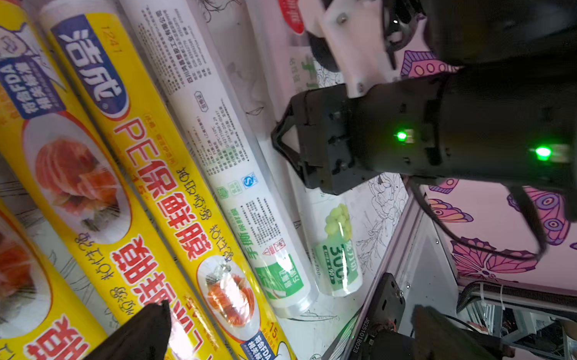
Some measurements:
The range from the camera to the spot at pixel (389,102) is 5.5 inches.
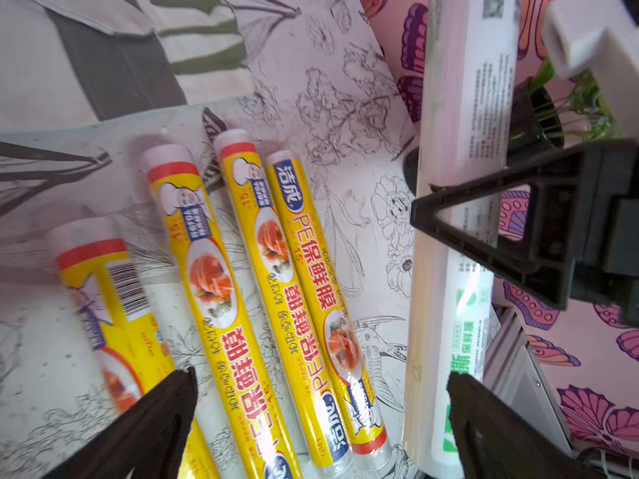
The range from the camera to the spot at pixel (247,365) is 8.4 inches.
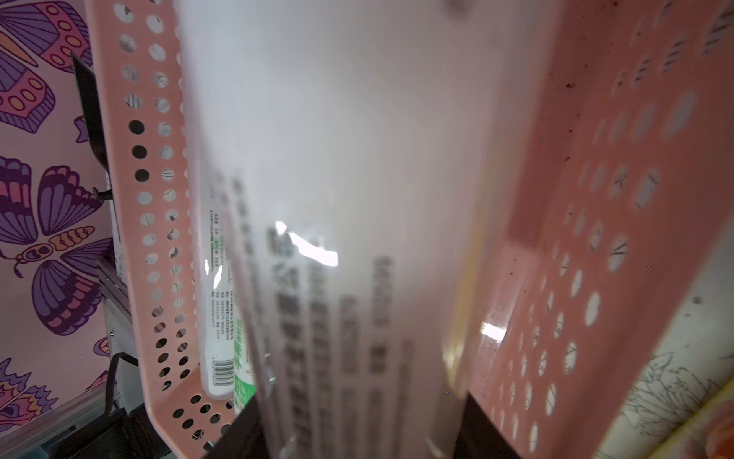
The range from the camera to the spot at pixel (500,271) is 5.5 inches.
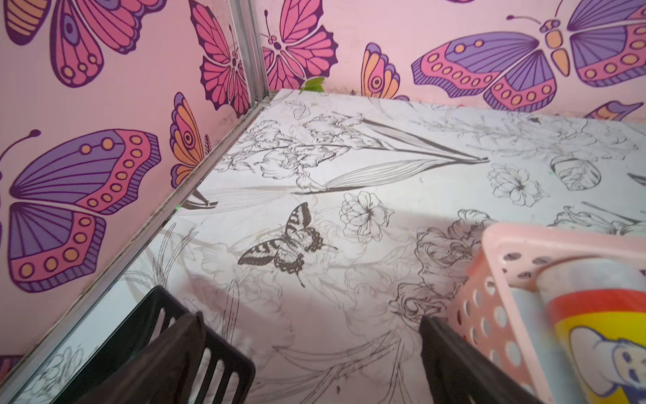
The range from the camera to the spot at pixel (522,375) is 3.8 inches.
